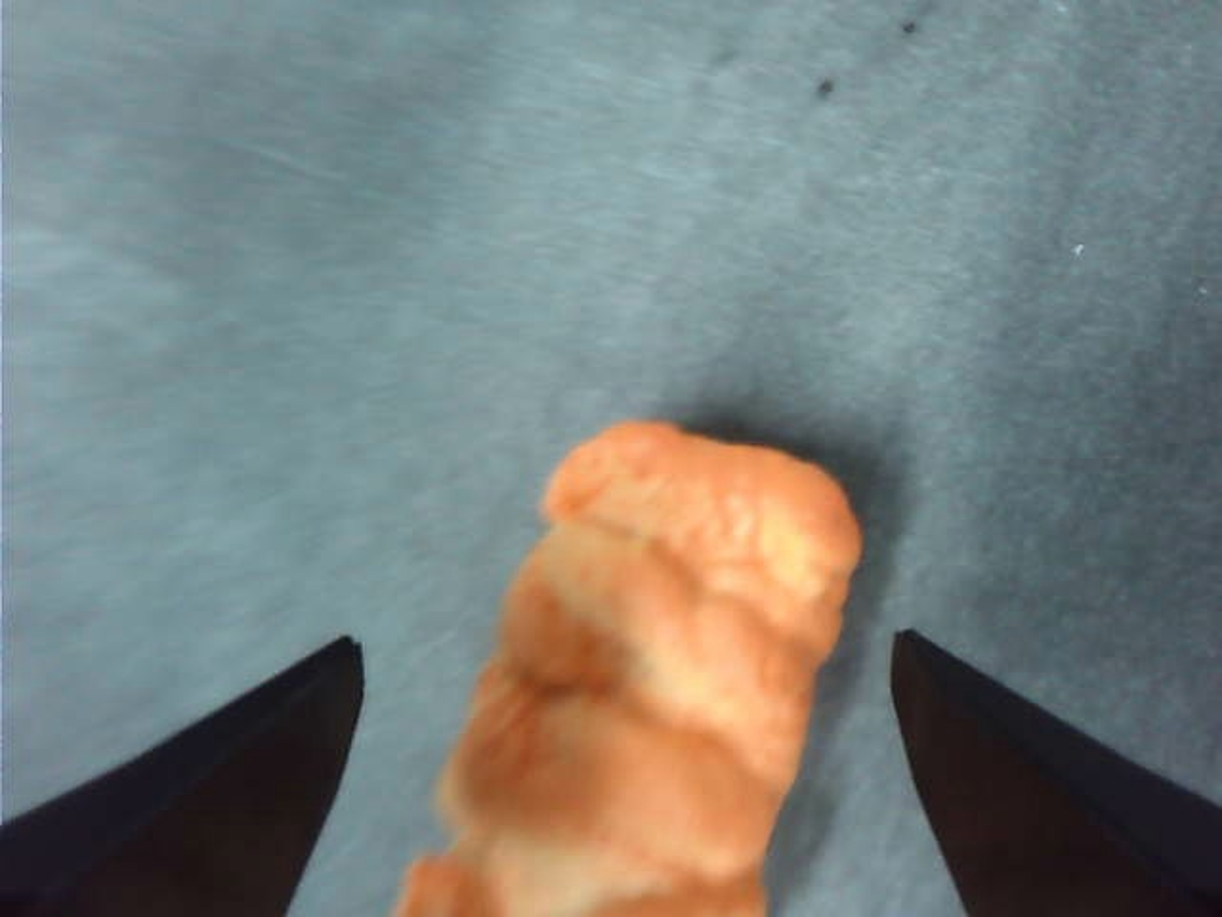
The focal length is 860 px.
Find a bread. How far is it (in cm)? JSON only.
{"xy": [621, 768], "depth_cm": 12.7}
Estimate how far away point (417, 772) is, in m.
0.175
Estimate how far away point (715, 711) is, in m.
0.130
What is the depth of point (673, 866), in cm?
12.1
